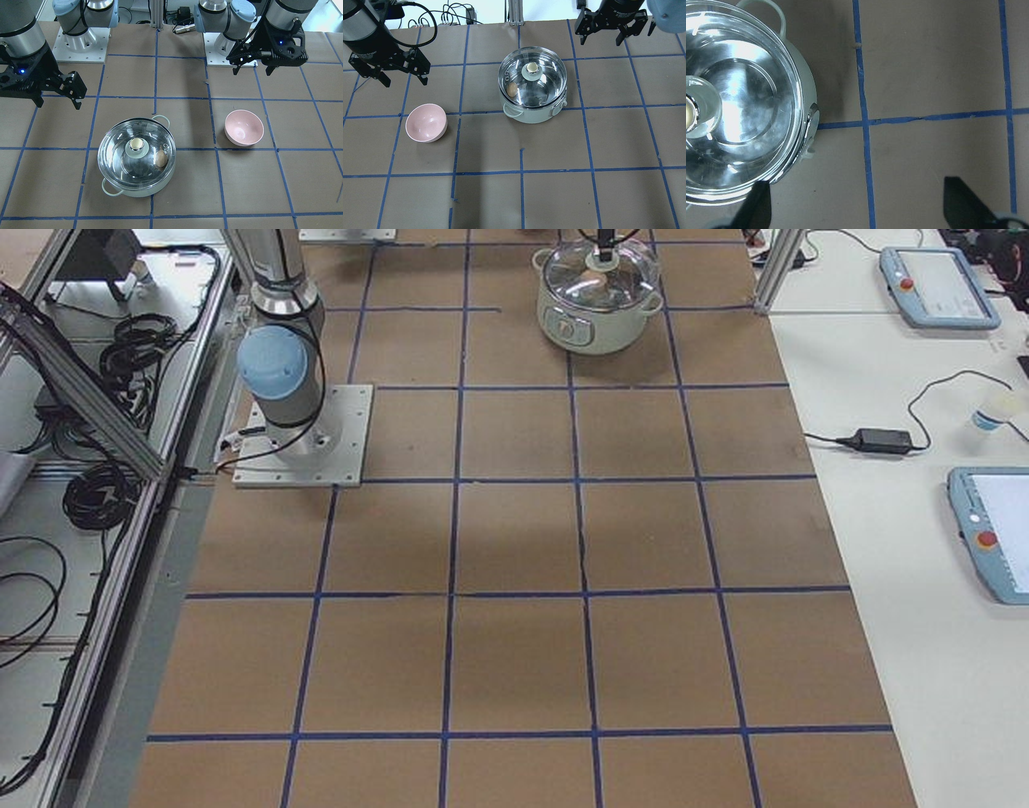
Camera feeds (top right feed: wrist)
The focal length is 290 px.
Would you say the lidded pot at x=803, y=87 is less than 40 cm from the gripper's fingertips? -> Yep
